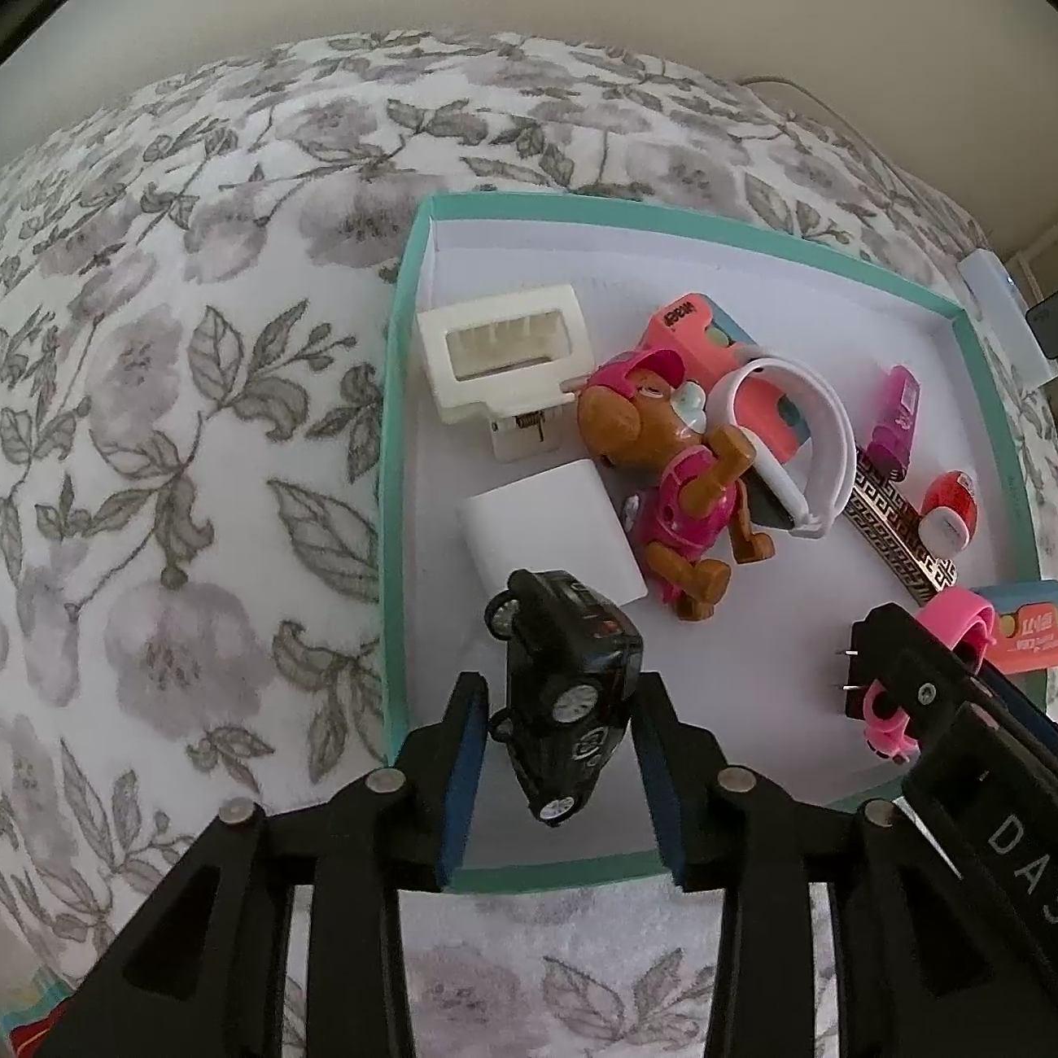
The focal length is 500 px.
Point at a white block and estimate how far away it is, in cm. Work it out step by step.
Location: (550, 542)
Edge pixels: (478, 576), (620, 524)
Size in the image = sqrt((620 - 478)**2 + (576 - 524)**2) = 151 px
Physical size ~ 4.1 cm
Distance = focal length * physical size / size in the image = 500 * 4.1 / 151 = 13.6 cm
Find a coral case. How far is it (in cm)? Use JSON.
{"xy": [692, 322], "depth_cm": 15.9}
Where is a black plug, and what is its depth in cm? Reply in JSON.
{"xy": [867, 660], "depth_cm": 11.5}
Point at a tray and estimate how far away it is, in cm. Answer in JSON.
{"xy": [395, 456], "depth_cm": 13.5}
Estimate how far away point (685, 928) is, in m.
0.143
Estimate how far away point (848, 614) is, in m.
0.170
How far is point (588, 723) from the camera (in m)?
0.101
